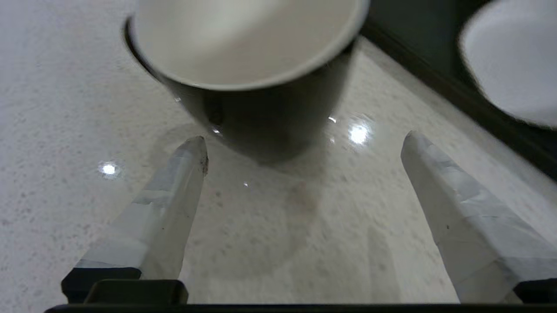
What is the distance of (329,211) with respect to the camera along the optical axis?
0.166 m

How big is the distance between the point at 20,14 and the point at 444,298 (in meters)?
0.433

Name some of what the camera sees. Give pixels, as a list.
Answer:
- cup (269,117)

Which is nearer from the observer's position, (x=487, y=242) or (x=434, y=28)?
(x=487, y=242)

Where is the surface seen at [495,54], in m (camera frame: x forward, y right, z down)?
(0.183, 0.143, -0.070)

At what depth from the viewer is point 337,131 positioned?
0.187m

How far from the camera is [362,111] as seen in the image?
19.1cm

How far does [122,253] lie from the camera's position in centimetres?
8.2

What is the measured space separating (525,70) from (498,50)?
21 millimetres

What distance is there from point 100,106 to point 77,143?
3.4 cm

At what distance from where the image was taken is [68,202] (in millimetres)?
185

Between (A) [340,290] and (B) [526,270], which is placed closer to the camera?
(B) [526,270]

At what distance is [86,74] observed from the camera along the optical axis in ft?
0.774

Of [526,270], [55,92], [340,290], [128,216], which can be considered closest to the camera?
[526,270]

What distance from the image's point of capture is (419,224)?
15.7 cm

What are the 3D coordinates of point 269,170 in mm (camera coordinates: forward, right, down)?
(182, -6, 6)

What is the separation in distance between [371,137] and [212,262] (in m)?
0.125

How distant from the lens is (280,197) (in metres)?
0.173
